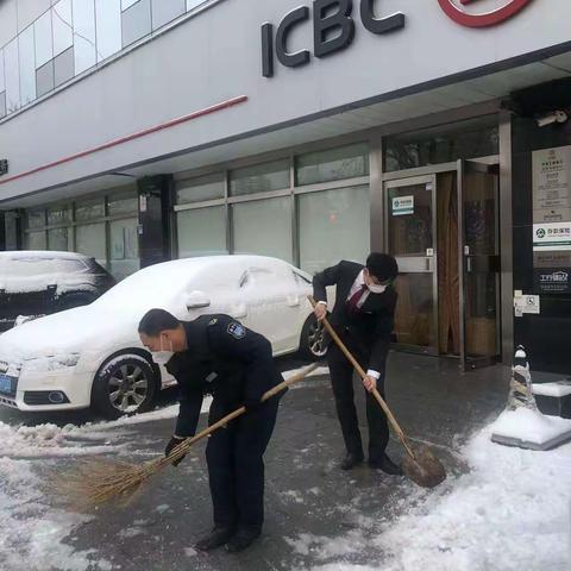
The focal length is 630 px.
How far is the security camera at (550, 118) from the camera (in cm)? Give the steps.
Opposite edges: (536, 121), (568, 115)
True size ≈ 34.9 cm
Apparent size = √((568 - 536)² + (121 - 115)²) = 33 px
Depth = focal length × true size / apparent size = 630 × 34.9 / 33 = 666.3 cm
